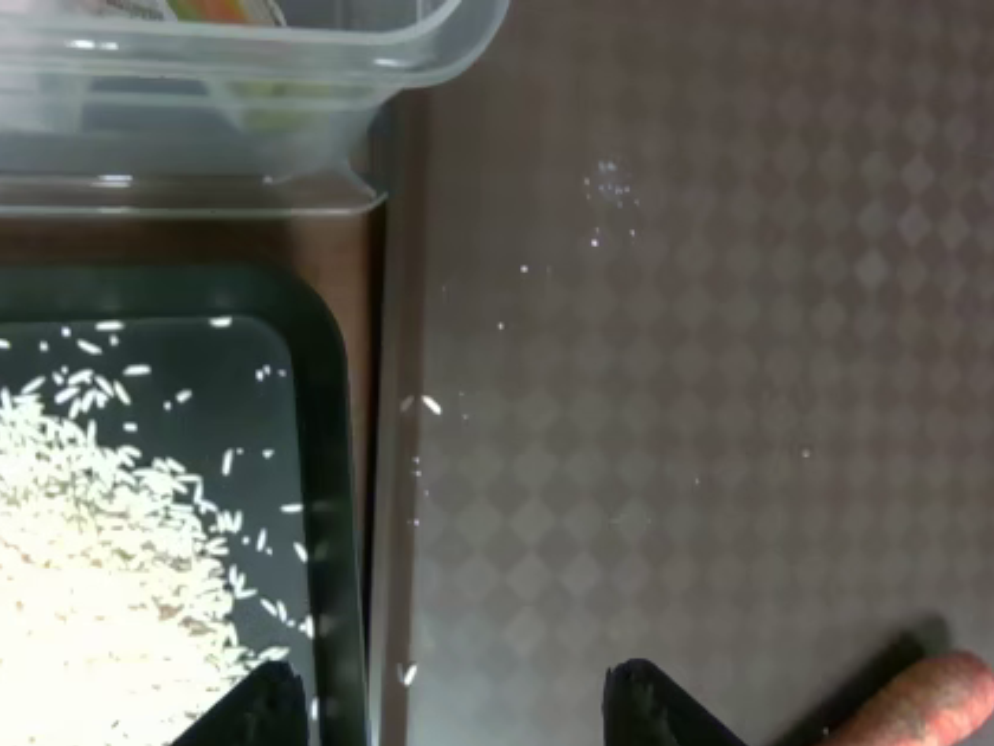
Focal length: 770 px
<question>Which way should the camera pan to bring the carrot to the centre of the view, right or left?</question>
<answer>right</answer>
<question>To move the carrot closer to the middle of the picture, which way would it have to go, left or right?</question>
<answer>left</answer>
